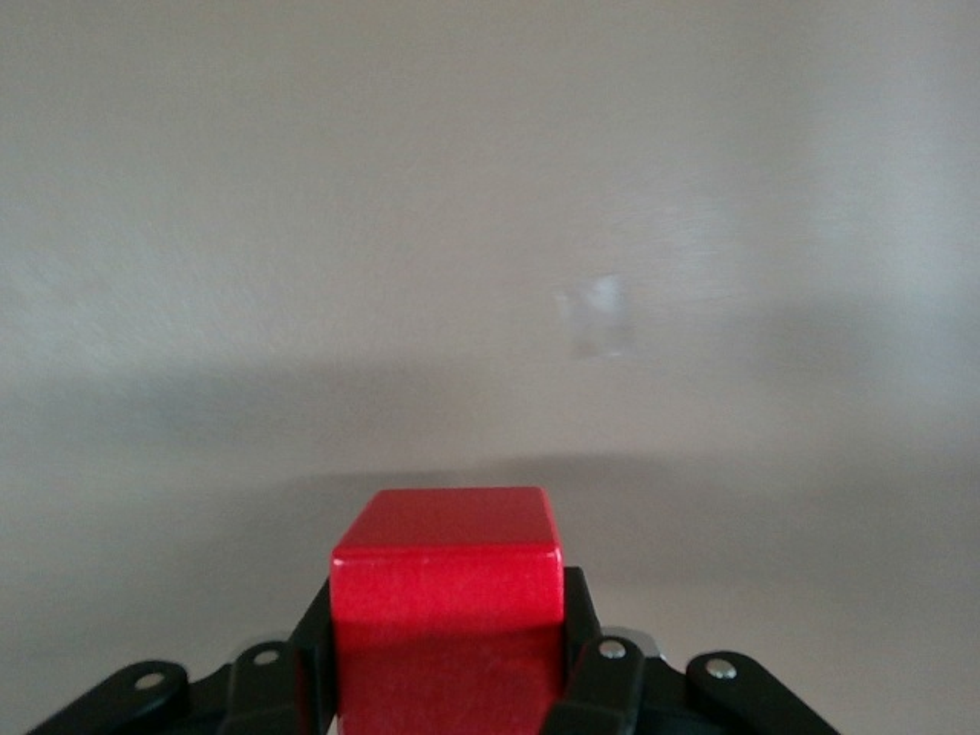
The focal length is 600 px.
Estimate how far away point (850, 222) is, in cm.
21.8
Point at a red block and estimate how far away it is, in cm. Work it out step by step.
Position in the image: (447, 588)
Endpoints: (333, 610), (562, 610)
Size in pixels = 562 - 333 = 229 px
Real size ~ 4.8 cm
Distance = focal length * real size / size in pixels = 600 * 4.8 / 229 = 12.6 cm
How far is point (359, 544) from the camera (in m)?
0.13
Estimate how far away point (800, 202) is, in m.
0.22
